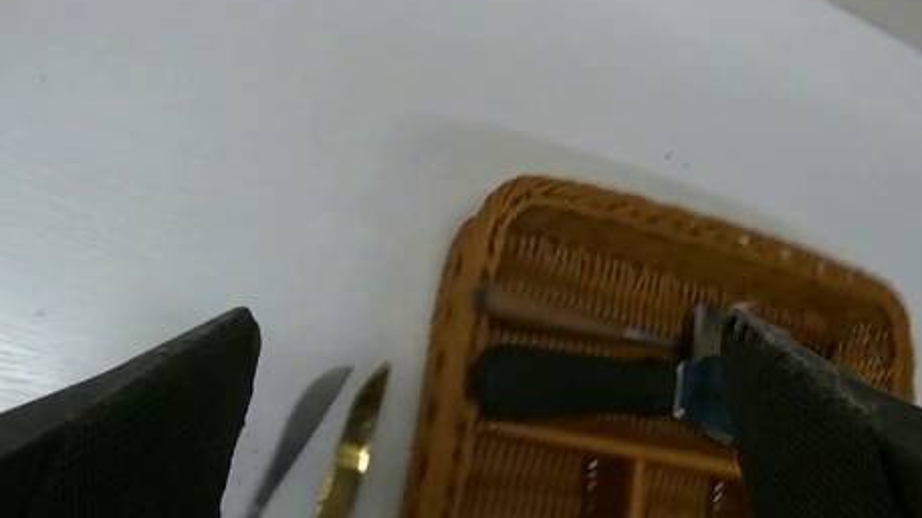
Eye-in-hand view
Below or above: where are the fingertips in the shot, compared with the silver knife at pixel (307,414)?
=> above
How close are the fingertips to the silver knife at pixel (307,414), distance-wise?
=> ~25.9 cm
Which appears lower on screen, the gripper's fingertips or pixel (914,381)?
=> pixel (914,381)
